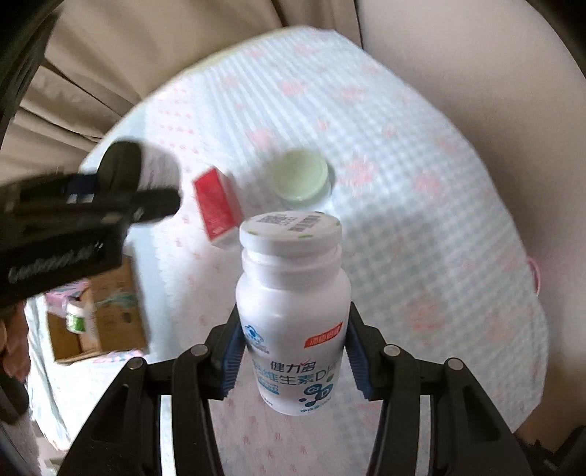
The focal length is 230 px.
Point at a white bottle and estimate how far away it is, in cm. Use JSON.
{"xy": [293, 286], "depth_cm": 7.8}
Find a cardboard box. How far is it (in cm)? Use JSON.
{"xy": [119, 323], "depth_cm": 25.8}
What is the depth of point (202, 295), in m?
0.292
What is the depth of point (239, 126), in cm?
33.6
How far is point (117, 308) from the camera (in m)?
0.266
